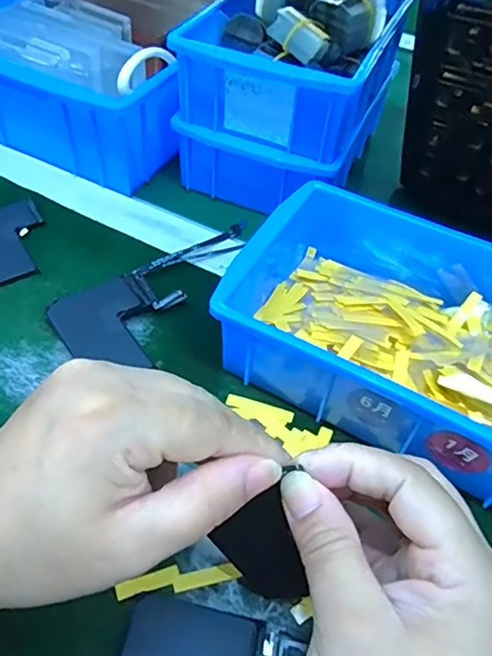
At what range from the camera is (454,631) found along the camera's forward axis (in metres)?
0.154

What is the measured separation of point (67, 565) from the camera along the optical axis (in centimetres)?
15.3

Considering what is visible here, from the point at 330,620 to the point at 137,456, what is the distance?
2.94 inches

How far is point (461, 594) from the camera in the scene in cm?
16.0

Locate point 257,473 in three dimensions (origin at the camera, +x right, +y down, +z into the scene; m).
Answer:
(0.004, 0.049, 0.182)

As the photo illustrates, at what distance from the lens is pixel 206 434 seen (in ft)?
0.566

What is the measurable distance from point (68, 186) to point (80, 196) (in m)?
0.018

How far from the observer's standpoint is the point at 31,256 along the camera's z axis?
0.379 metres

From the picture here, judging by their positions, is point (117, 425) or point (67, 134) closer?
point (117, 425)

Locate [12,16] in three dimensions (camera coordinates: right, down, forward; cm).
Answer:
(-20.5, -27.2, 46.1)

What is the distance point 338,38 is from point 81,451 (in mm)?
351

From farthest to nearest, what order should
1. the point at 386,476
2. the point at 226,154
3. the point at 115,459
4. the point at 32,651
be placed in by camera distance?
1. the point at 226,154
2. the point at 32,651
3. the point at 386,476
4. the point at 115,459

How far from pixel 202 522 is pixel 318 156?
0.915 feet

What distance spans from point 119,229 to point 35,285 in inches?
3.04

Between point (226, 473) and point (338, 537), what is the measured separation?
42mm

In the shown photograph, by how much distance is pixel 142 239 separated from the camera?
40.0 centimetres

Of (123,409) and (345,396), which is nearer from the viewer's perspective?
(123,409)

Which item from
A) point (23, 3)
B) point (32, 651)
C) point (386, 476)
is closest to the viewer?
point (386, 476)

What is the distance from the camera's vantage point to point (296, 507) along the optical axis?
190mm

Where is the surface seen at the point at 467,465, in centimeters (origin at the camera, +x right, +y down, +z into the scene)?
(10.9, 6.7, 27.2)

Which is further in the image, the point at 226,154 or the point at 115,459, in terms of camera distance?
the point at 226,154

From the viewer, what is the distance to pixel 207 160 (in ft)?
1.383

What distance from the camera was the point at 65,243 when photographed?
0.393 m
